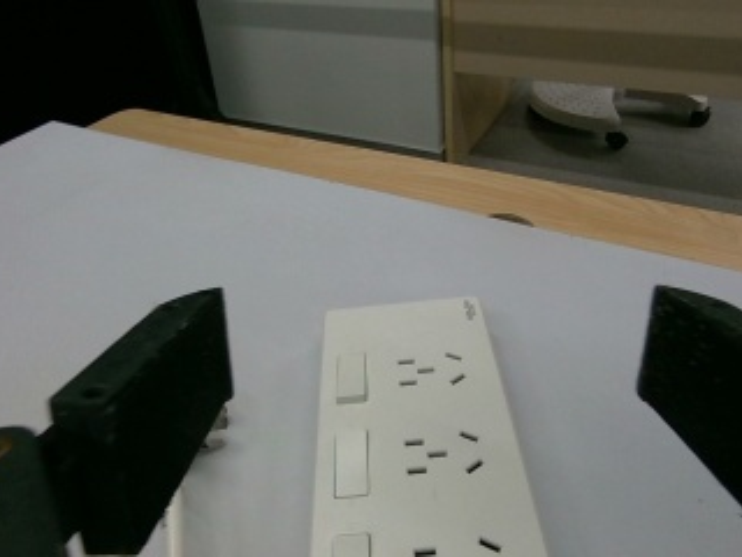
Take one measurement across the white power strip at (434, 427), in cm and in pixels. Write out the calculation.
True size ≈ 8.3 cm
Endpoints: (318, 427), (511, 427)
Size in the image = 511 - 318 = 193 px
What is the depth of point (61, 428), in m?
0.06
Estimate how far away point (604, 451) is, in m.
0.23
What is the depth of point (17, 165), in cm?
51.2
